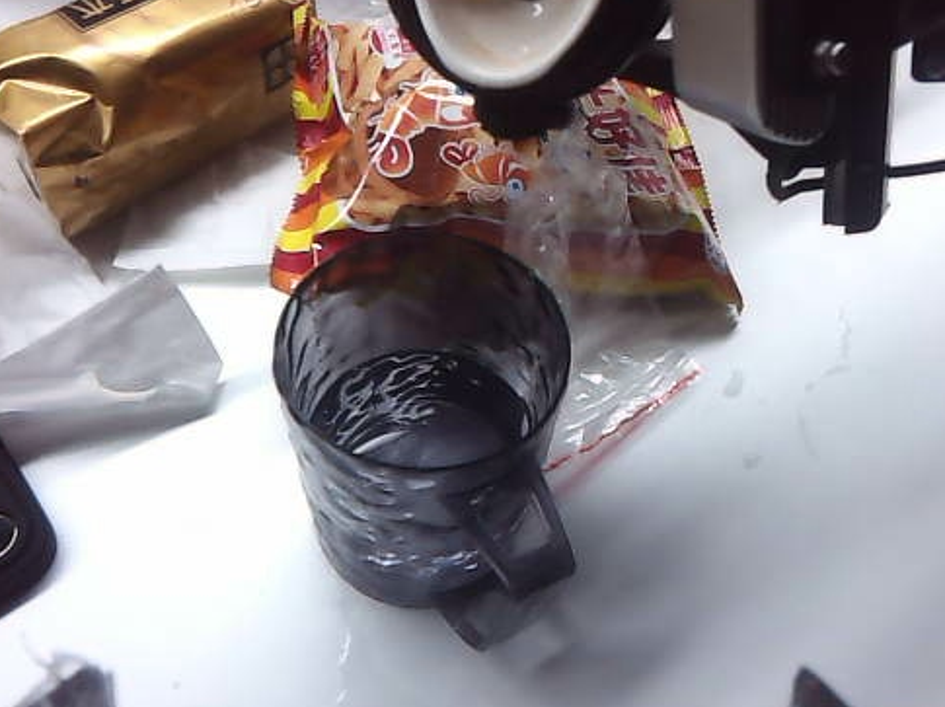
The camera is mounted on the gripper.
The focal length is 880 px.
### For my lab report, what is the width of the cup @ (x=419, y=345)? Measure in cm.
6.4 cm

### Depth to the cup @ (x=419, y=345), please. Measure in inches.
11.0 in

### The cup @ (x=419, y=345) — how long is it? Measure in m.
0.115 m

